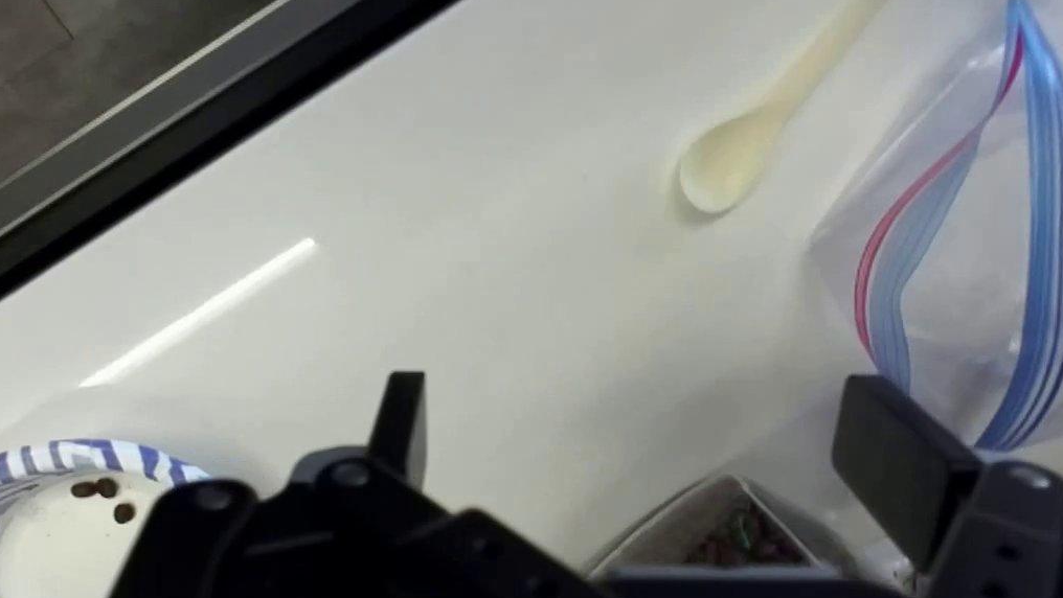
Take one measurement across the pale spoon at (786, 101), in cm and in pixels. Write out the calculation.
Physical size: about 12.5 cm
Edges: (687, 201), (886, 2)
Apparent size = sqrt((886 - 687)^2 + (201 - 2)^2) = 281 px
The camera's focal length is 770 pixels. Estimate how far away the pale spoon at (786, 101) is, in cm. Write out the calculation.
Depth = focal length * physical size / apparent size = 770 * 12.5 / 281 = 34.3 cm
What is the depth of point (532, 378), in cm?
37.0
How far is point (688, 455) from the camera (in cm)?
39.8
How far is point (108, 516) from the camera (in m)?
0.349
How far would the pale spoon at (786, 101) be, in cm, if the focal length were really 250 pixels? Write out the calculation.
Depth = focal length * physical size / apparent size = 250 * 12.5 / 281 = 11.1 cm
